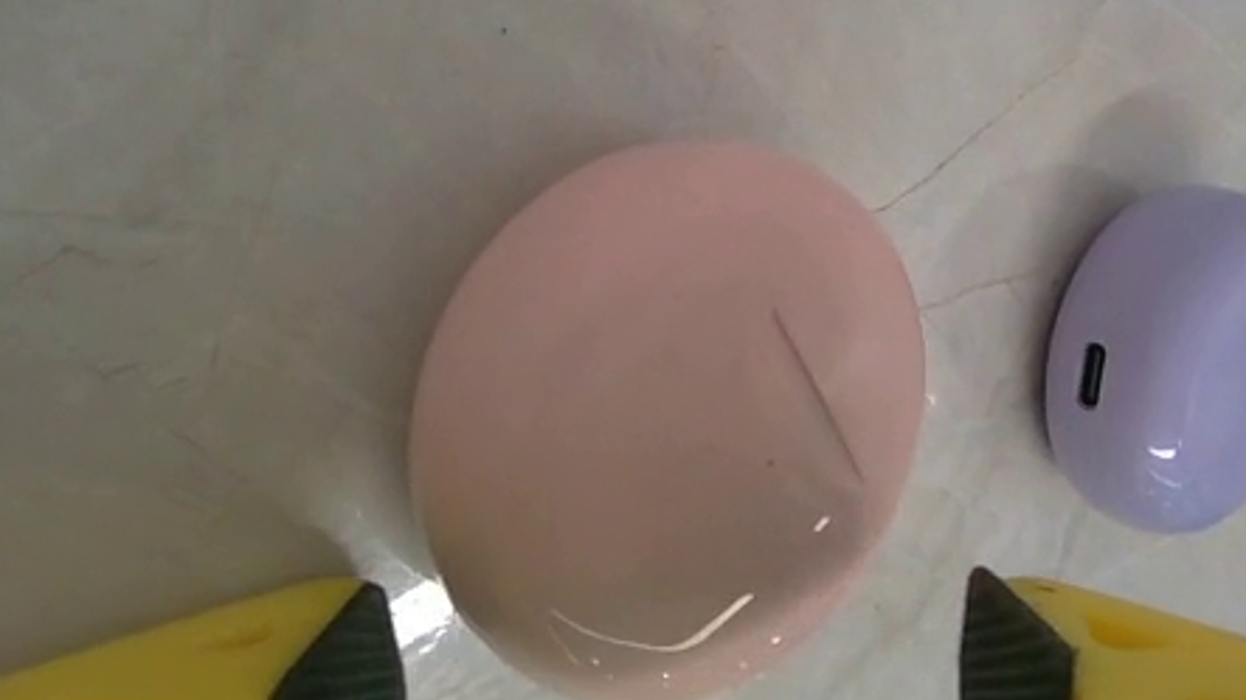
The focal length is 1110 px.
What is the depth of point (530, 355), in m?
0.080
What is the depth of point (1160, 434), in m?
0.141
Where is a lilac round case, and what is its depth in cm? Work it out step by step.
Pixel: (1185, 313)
Endpoints: (1137, 523), (1221, 190)
Apparent span = sqrt((1221 - 1137)^2 + (523 - 190)^2) = 343 px
Physical span ≈ 4.6 cm
Depth = focal length * physical span / apparent span = 1110 * 4.6 / 343 = 14.9 cm
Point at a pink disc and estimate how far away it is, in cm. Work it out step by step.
Pixel: (668, 397)
Endpoints: (502, 657), (829, 179)
Apparent span = sqrt((829 - 502)^2 + (657 - 179)^2) = 579 px
Physical span ≈ 4.6 cm
Depth = focal length * physical span / apparent span = 1110 * 4.6 / 579 = 8.8 cm
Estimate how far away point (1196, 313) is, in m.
0.140
